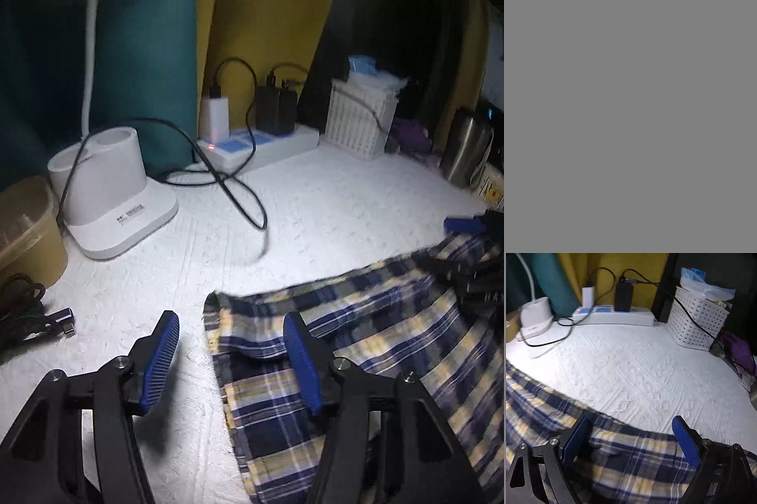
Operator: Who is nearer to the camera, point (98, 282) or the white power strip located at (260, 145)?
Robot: point (98, 282)
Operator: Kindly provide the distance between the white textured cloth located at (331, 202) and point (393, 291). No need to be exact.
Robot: roughly 0.13 m
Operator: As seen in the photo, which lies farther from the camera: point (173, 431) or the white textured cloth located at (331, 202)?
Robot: the white textured cloth located at (331, 202)
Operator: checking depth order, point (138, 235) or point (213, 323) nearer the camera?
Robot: point (213, 323)
